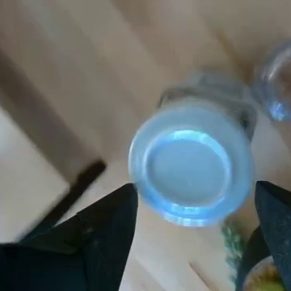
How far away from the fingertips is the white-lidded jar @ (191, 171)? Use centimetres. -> It measures 1.7 cm.
